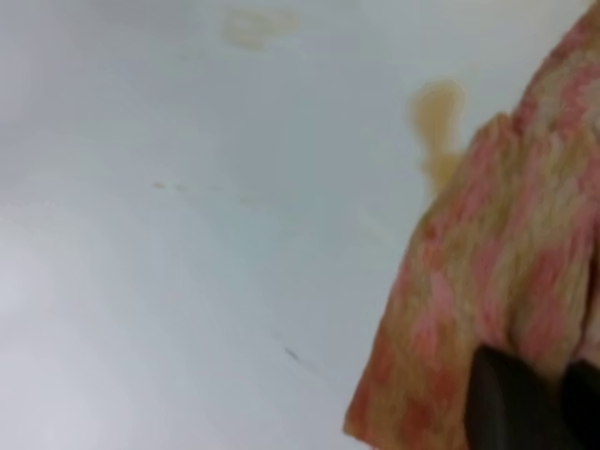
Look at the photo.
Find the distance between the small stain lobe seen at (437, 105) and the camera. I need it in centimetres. 19.8 centimeters
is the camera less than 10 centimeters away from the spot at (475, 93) nope
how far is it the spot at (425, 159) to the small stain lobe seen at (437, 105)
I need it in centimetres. 1.9 centimeters
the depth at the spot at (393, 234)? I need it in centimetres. 19.9 centimeters
